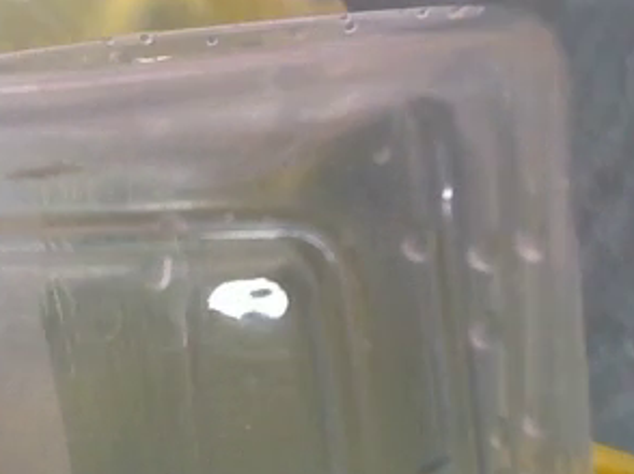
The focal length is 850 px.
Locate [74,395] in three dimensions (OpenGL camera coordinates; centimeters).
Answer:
(-1.9, -1.2, -6.6)

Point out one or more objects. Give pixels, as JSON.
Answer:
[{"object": "clear bottle", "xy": [203, 360]}]

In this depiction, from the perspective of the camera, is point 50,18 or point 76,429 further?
point 50,18

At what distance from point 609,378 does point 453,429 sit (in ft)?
1.142

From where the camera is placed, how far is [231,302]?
66 millimetres

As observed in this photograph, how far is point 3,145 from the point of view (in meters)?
0.064

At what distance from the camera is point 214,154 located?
64 millimetres

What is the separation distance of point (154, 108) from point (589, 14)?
46.5 cm

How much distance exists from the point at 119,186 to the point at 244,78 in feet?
0.042

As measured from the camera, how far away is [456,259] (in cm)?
6.6

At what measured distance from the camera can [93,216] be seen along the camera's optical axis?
6.5 cm

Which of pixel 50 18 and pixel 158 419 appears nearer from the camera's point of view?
pixel 158 419

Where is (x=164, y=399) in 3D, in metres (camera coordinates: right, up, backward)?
(-0.012, -0.013, -0.067)

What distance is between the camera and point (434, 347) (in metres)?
0.066

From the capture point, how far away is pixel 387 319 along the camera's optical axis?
2.60 inches

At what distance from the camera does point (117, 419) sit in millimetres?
67

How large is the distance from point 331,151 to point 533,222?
17 millimetres

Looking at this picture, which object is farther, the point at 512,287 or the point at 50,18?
the point at 50,18
